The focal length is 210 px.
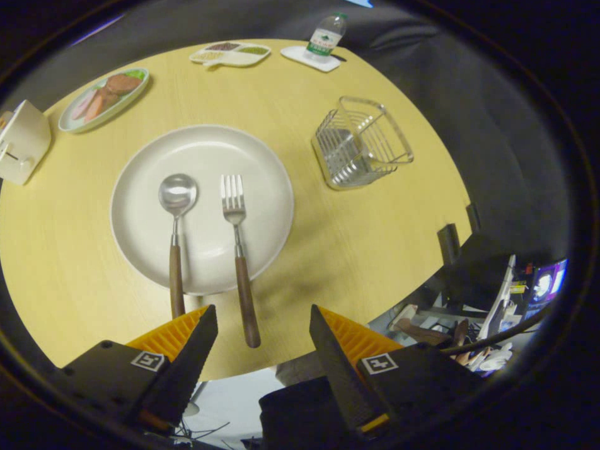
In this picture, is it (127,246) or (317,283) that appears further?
(317,283)

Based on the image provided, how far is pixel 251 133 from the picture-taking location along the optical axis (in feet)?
0.84

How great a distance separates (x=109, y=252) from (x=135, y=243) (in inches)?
1.97

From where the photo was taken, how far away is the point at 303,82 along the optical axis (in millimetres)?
317

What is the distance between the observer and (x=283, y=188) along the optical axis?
222 mm

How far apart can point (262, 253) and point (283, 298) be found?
6.7 centimetres

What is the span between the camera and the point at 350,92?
353mm

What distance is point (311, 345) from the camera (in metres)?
0.22

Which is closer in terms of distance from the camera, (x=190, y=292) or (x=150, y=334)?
(x=150, y=334)

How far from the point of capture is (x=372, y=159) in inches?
7.39

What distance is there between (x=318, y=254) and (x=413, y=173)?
0.26 m

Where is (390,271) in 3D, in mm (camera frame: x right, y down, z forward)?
(133, 75, 274)

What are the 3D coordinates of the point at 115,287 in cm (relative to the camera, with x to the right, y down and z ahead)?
(-21.7, 8.5, 16.1)

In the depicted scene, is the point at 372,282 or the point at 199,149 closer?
the point at 199,149

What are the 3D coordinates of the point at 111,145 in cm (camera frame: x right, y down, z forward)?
(-26.7, -14.2, 18.2)

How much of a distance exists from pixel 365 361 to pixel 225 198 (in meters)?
0.22

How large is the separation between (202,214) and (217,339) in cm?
16.6

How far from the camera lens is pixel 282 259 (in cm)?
22.8

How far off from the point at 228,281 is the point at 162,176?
16.0 cm

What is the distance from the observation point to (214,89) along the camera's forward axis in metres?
0.25

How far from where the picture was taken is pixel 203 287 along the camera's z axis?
18.0 cm

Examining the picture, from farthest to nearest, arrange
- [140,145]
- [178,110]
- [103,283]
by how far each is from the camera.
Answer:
[178,110] > [140,145] > [103,283]

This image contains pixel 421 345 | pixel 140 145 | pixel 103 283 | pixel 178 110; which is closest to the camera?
pixel 421 345
